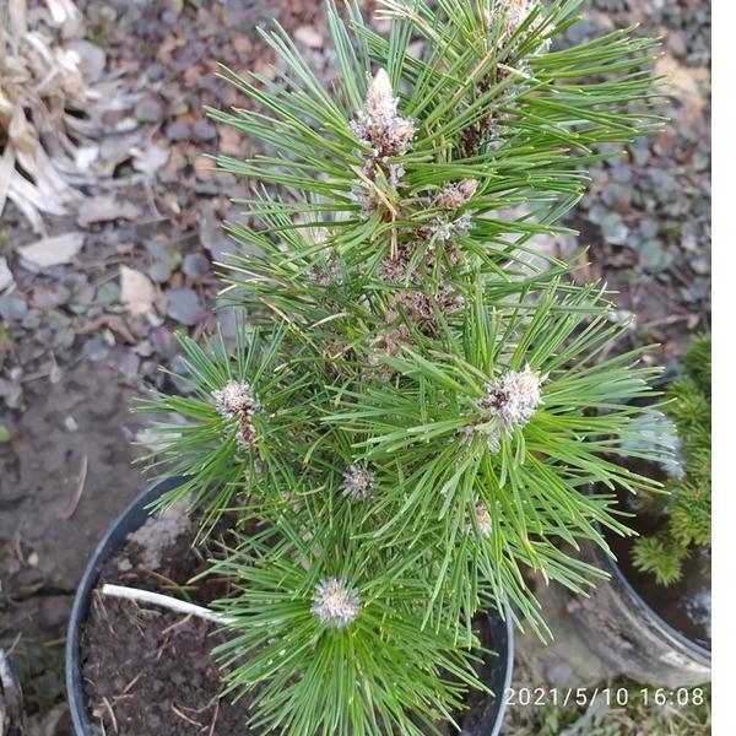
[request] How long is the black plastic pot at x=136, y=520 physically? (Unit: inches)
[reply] Around 8.7 in long.
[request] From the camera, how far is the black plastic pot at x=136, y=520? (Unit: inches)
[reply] Roughly 23.7 in from the viewpoint.
